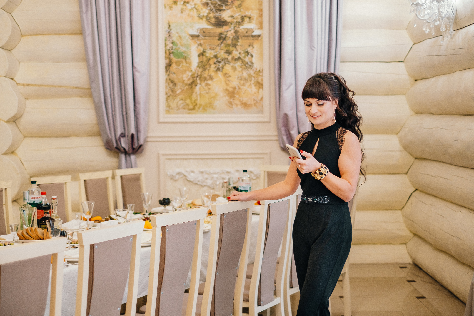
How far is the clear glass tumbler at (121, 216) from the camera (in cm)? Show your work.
Endpoints: (120, 209), (120, 223)
Actual span ~ 9.3 cm
Span in the image = 223 - 209 = 14 px
Focal length ~ 700 px
Depth = focal length * actual span / span in the image = 700 * 9.3 / 14 = 465.0 cm
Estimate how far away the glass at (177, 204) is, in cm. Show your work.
Endpoints: (176, 196), (176, 211)
Actual span ~ 10.4 cm
Span in the image = 211 - 196 = 15 px
Depth = focal length * actual span / span in the image = 700 * 10.4 / 15 = 485.3 cm
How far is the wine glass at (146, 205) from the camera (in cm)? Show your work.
Endpoints: (151, 192), (146, 216)
Actual span ~ 16.5 cm
Span in the image = sqrt((151 - 146)**2 + (216 - 192)**2) = 25 px
Depth = focal length * actual span / span in the image = 700 * 16.5 / 25 = 462.0 cm
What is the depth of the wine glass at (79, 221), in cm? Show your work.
Endpoints: (78, 212), (80, 229)
Actual span ~ 10.7 cm
Span in the image = sqrt((80 - 78)**2 + (229 - 212)**2) = 17 px
Depth = focal length * actual span / span in the image = 700 * 10.7 / 17 = 440.6 cm
